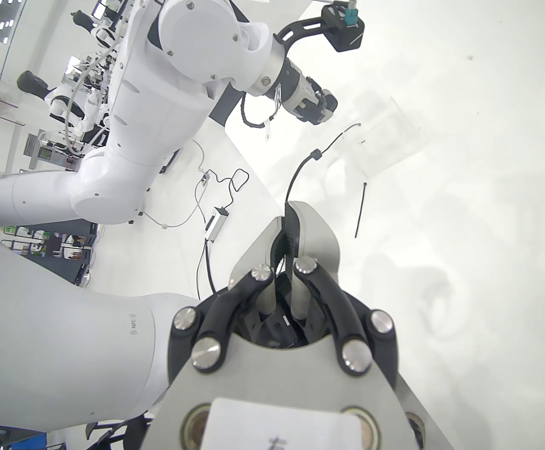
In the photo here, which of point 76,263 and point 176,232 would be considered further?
point 76,263

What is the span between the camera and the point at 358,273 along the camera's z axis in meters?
0.330

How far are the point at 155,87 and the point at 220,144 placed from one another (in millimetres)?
1928

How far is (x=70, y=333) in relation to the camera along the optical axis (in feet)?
0.846

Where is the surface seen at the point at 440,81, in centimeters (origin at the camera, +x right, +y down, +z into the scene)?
(25.6, -21.7, 32.4)

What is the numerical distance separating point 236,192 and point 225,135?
2.366 feet

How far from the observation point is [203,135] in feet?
7.410

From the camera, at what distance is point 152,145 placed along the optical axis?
9.79 inches

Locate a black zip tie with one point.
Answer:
(316, 154)

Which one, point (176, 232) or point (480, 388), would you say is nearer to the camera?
point (480, 388)

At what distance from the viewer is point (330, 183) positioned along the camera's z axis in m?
0.397

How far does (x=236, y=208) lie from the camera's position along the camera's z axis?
1571 mm

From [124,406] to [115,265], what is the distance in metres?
3.479

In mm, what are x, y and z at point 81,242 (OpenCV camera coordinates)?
(-3706, 504, 3460)

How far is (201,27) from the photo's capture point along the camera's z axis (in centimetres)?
16.7

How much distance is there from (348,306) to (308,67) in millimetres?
604

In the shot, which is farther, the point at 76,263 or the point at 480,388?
the point at 76,263

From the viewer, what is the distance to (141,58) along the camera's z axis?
0.186 metres
